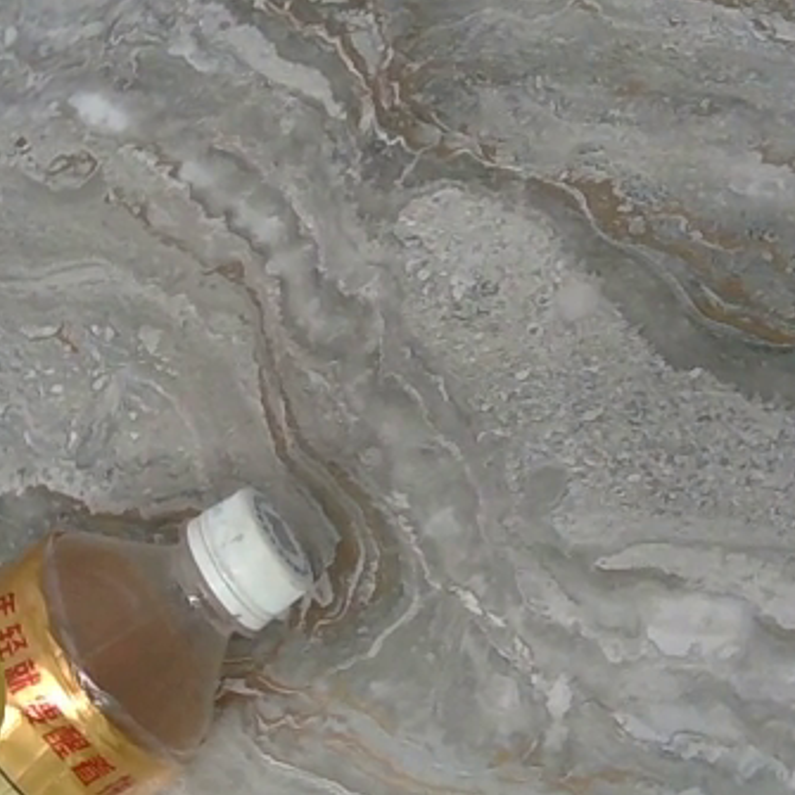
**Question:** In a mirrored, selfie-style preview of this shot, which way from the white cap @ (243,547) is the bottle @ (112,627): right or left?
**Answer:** Right

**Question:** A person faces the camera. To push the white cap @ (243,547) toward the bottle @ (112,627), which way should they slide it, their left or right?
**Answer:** Right

